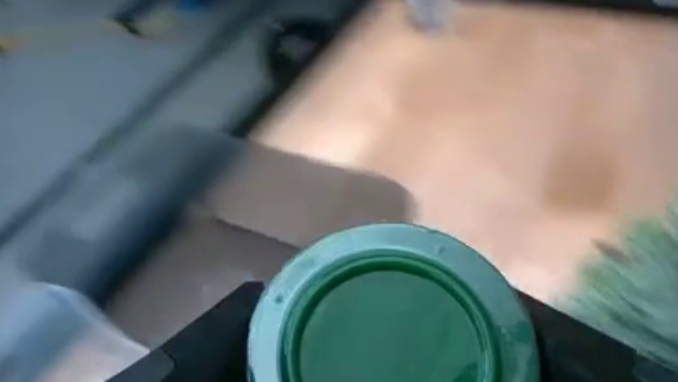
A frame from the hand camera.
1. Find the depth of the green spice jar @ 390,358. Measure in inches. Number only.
3.1
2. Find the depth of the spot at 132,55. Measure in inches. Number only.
93.4
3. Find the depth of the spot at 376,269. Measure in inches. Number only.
3.3
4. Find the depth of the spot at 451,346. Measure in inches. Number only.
3.1
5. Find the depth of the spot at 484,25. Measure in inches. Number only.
23.0
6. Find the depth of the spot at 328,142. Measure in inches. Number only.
18.3
